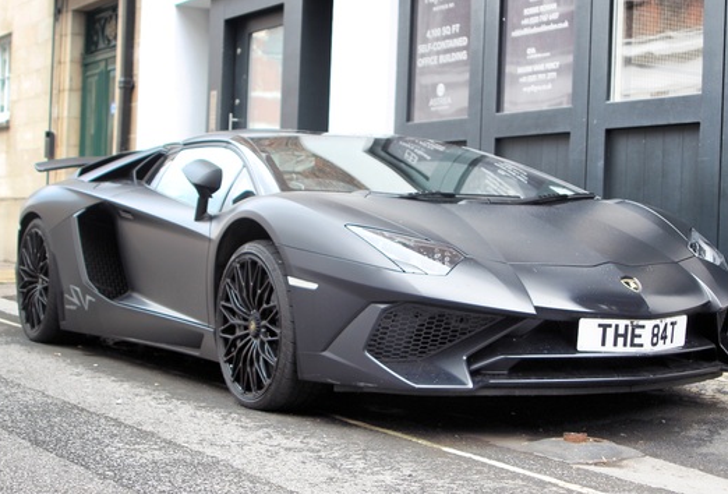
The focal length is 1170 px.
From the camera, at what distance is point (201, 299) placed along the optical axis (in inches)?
205

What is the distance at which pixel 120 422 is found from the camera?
14.6 ft

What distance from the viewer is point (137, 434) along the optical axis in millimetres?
4203

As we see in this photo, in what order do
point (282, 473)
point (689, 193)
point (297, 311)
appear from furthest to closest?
1. point (689, 193)
2. point (297, 311)
3. point (282, 473)

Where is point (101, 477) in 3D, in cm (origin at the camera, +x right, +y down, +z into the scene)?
(-79, 69, 352)

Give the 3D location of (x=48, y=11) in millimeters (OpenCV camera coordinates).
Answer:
(-4515, -3359, 16840)

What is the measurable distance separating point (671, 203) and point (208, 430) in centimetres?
406

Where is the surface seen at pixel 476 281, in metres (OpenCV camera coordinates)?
(0.40, 0.12, 4.13)

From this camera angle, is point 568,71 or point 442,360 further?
point 568,71

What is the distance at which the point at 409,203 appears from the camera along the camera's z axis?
4.68m

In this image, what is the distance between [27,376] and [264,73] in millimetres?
7335

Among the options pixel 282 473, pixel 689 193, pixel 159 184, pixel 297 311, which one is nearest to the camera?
pixel 282 473

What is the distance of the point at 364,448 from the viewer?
4.11 meters

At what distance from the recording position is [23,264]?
23.1 ft

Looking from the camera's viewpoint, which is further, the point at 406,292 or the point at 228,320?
the point at 228,320

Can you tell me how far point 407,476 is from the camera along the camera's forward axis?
369cm

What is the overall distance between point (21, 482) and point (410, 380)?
136 centimetres

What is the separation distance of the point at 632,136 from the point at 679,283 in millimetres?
3322

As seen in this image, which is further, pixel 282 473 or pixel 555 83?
pixel 555 83

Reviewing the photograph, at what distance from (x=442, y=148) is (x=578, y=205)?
0.95 meters

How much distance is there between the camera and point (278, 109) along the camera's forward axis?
40.3 feet

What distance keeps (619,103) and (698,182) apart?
3.00ft

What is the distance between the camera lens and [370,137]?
19.1ft
